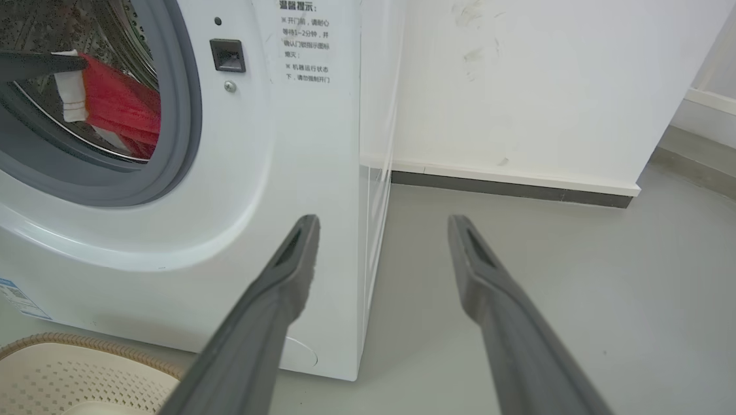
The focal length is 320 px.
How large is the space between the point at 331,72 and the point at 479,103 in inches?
26.76

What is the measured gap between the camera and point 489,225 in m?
0.827

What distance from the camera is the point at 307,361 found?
47.4cm

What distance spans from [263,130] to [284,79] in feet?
0.182

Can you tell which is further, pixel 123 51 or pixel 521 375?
pixel 123 51

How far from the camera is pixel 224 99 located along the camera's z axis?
0.838 feet

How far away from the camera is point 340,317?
388 mm

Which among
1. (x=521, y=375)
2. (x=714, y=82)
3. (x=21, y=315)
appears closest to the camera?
(x=521, y=375)

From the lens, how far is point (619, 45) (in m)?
0.655

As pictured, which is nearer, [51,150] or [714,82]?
[51,150]

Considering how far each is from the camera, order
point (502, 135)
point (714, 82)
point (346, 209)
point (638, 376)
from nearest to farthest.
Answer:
point (346, 209) → point (638, 376) → point (502, 135) → point (714, 82)

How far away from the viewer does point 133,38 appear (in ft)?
2.061

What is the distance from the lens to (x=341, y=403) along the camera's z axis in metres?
0.491

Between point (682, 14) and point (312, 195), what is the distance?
2.795ft

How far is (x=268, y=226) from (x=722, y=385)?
0.788 m

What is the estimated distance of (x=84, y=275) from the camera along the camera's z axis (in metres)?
0.424

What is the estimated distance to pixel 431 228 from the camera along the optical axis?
82.0 cm

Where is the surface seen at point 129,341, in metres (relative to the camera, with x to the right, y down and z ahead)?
(-0.410, 0.230, 0.550)

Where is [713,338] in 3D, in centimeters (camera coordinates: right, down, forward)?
(67.2, 25.6, 56.9)

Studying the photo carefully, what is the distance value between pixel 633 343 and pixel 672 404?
4.32 inches

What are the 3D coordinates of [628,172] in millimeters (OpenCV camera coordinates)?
(692, -93, 815)

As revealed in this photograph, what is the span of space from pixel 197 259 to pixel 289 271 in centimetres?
32.4

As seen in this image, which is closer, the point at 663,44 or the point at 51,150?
the point at 51,150
